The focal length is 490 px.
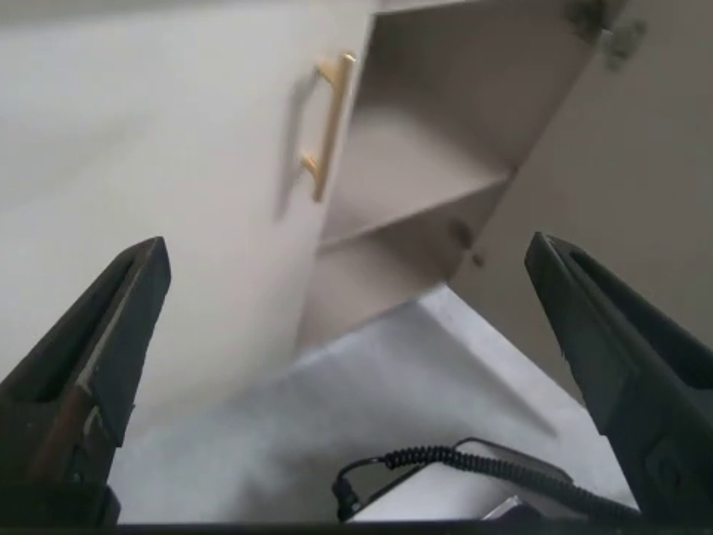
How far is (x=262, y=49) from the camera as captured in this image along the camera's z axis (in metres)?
0.299

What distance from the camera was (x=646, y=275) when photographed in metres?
0.677

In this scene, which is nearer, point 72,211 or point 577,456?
point 72,211

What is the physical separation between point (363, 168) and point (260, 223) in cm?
29.0

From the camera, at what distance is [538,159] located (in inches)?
28.17

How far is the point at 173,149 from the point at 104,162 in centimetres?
4.5

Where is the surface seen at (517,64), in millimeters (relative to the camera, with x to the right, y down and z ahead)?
(222, -283, 695)

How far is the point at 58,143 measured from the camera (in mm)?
259

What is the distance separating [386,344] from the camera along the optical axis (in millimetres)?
971

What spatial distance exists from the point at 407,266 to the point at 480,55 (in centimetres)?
39.5

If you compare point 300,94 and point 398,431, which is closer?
point 300,94

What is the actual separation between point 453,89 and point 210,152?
57.1cm

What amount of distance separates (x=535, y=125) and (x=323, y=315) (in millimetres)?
443

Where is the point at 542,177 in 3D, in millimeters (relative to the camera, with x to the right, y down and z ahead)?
(265, -130, 721)

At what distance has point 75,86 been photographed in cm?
24.1

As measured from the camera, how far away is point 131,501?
707 millimetres

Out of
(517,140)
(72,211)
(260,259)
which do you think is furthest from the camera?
(517,140)

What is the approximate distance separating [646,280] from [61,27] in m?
0.712

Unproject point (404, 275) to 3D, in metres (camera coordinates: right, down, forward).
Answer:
(0.090, 0.014, 0.951)

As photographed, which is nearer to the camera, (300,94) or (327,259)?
(300,94)

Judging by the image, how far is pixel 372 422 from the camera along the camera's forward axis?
0.884m

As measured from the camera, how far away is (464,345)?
1.023m

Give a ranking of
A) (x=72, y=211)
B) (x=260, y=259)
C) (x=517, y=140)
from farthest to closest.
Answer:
(x=517, y=140)
(x=260, y=259)
(x=72, y=211)
